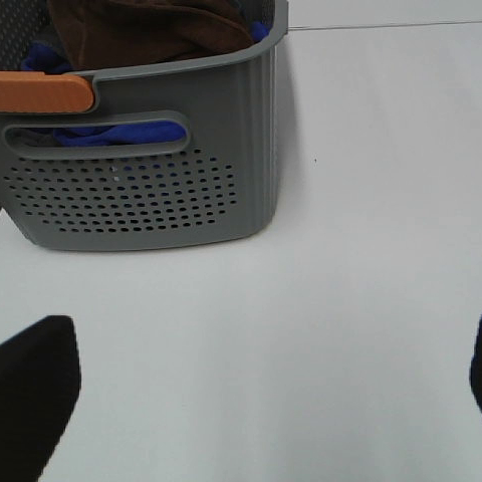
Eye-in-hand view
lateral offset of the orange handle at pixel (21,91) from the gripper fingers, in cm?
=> left: 15.2
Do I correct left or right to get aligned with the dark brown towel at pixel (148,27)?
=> left
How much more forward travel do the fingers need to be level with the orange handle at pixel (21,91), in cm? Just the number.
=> 21.2
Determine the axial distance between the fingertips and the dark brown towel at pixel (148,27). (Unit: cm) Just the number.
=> 42.0
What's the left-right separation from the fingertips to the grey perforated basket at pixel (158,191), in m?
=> left: 0.088
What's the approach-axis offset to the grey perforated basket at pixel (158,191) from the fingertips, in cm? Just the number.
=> 27.0
